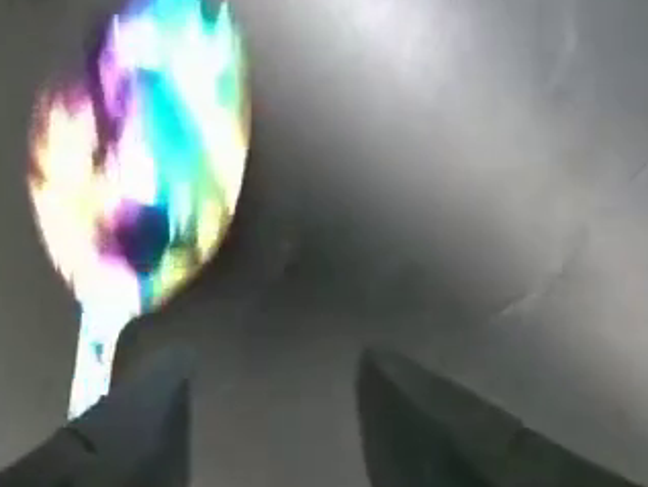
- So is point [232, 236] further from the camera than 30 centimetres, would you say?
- no
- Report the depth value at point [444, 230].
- Around 15.4 centimetres.
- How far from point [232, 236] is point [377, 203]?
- roughly 3.3 centimetres
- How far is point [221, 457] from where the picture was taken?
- Its depth is about 15.6 centimetres.
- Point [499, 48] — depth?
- The depth is 15.0 centimetres.
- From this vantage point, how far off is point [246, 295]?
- I'd estimate 15.2 centimetres.
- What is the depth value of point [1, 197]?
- Close to 14.5 centimetres.
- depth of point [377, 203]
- That's 15.2 centimetres.
